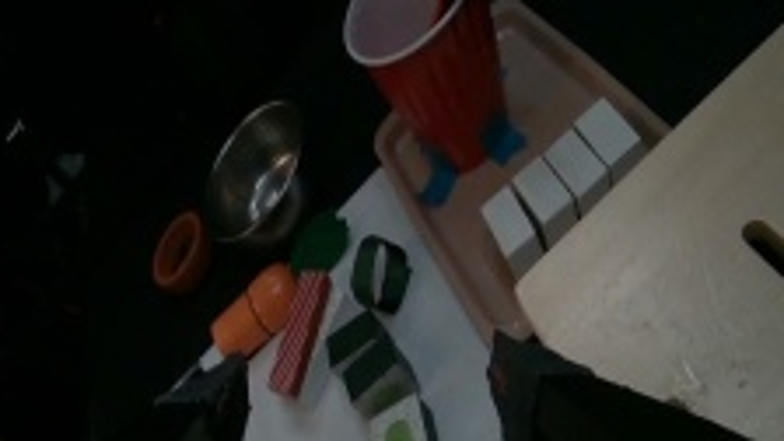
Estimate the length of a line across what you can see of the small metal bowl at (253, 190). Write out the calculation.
Physical size ≈ 12.2 cm
Edge pixels: (253, 113), (253, 246)
Size in pixels = 246 − 113 = 133 px
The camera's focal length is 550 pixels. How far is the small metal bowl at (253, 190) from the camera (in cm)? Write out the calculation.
Distance from the camera = focal length × physical size / size in pixels = 550 × 12.2 / 133 = 50.5 cm
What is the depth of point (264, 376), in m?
0.457
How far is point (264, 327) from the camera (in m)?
0.455
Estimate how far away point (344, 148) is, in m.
0.516
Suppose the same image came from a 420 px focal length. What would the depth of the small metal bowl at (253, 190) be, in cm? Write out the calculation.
Distance from the camera = focal length × physical size / size in pixels = 420 × 12.2 / 133 = 38.5 cm
